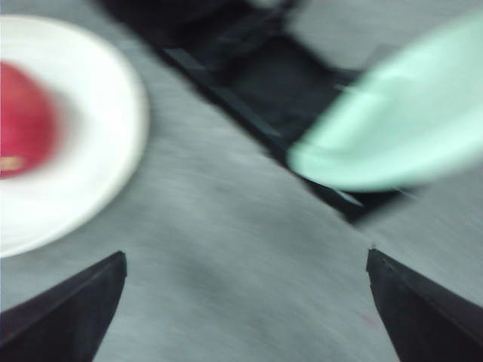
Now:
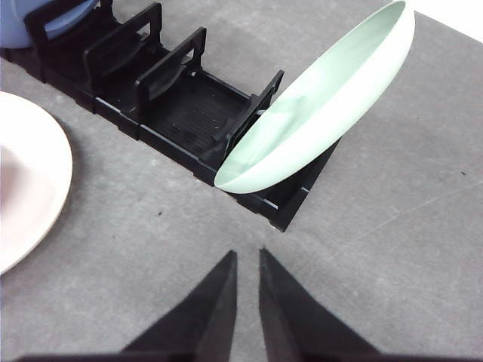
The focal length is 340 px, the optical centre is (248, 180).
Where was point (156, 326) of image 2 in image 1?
on the gripper
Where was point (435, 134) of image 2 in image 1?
out of view
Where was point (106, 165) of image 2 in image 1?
[173, 128]
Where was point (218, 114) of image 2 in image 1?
[296, 85]
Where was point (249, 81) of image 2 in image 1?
[332, 50]
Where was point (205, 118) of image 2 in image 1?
[282, 87]
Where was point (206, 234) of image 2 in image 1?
[272, 220]
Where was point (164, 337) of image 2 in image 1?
on the gripper
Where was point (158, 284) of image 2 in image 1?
[218, 268]
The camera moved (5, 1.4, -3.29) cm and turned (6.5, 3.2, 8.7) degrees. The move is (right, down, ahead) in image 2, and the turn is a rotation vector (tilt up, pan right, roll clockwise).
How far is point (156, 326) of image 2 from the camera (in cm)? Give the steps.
Match in image 1: it moves with the camera, so can't triangulate
Estimated depth ≈ 7.6 cm
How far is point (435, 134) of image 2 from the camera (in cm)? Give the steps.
Match in image 1: out of view, so can't triangulate
Estimated depth ≈ 42.8 cm
